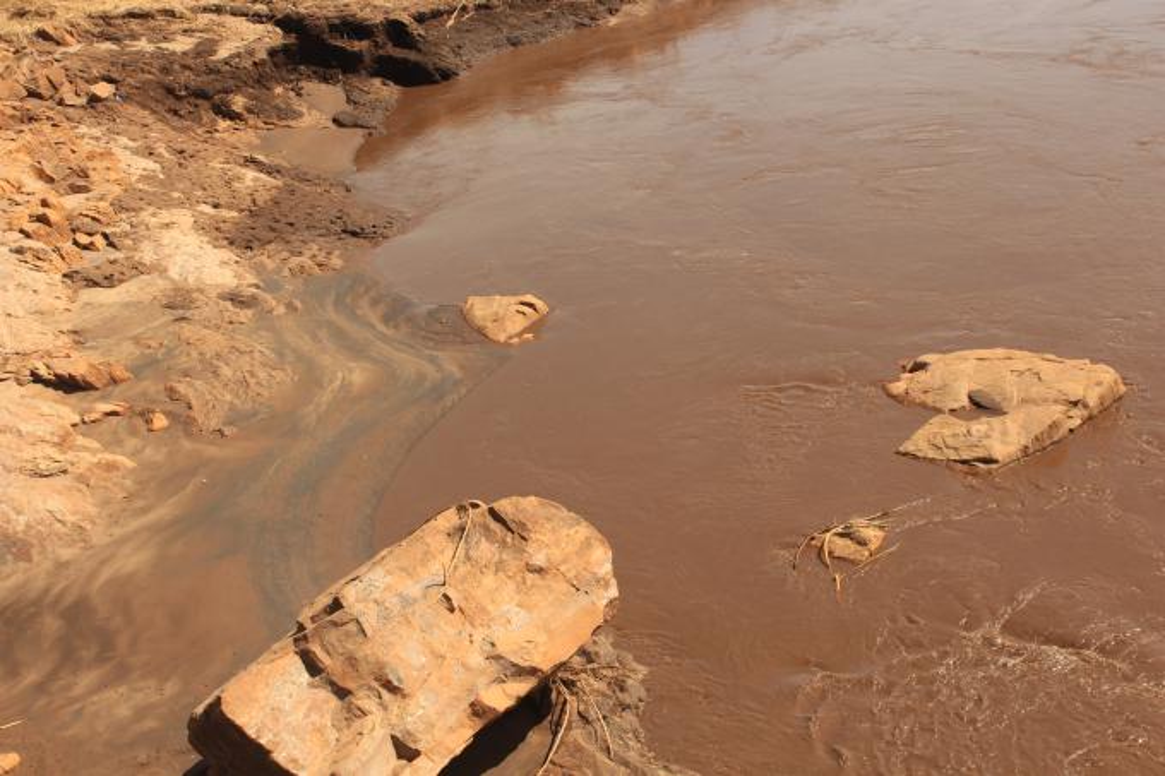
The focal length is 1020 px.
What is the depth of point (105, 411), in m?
7.371
